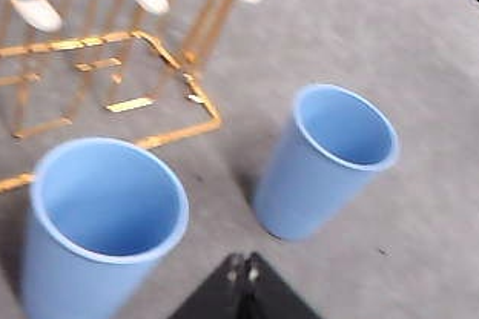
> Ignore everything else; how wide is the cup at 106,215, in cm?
about 7.7 cm
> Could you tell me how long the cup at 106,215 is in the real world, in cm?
about 11.1 cm
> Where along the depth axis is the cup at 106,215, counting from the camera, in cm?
about 42.5 cm
